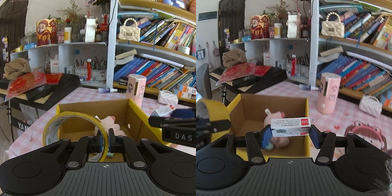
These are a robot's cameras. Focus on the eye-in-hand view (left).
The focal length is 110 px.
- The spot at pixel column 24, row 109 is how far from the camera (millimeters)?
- The spot at pixel column 24, row 109 sits about 1142 mm away.
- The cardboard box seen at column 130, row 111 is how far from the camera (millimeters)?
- The cardboard box seen at column 130, row 111 sits about 353 mm away.
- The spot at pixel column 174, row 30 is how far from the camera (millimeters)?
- The spot at pixel column 174, row 30 sits about 485 mm away.
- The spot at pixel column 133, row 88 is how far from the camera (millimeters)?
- The spot at pixel column 133, row 88 sits about 457 mm away.
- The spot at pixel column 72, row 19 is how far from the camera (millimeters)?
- The spot at pixel column 72, row 19 sits about 681 mm away.
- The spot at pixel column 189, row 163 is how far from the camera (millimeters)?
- The spot at pixel column 189, row 163 sits about 43 mm away.
